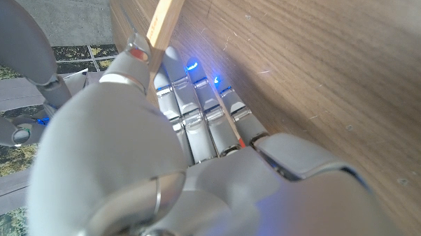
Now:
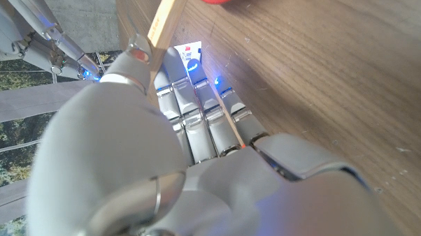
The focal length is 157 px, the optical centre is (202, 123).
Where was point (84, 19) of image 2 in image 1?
[75, 9]
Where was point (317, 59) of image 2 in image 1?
[331, 31]
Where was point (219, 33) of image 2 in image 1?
[217, 14]
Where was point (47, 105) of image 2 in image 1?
[30, 98]
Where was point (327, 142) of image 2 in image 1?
[340, 128]
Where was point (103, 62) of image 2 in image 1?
[95, 56]
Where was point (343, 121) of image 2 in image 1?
[360, 103]
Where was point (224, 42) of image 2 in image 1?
[222, 23]
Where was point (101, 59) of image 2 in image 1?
[92, 52]
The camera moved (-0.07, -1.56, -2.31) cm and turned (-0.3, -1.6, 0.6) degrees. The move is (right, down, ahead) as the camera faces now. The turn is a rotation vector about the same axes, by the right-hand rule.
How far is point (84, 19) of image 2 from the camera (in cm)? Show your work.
In image 1: (75, 9)
Lens distortion: small, but non-square pixels can throw off triangulation
Depth ≈ 75.6 cm
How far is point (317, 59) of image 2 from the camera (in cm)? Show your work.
In image 1: (331, 31)
Lens distortion: small, but non-square pixels can throw off triangulation
Depth ≈ 14.8 cm
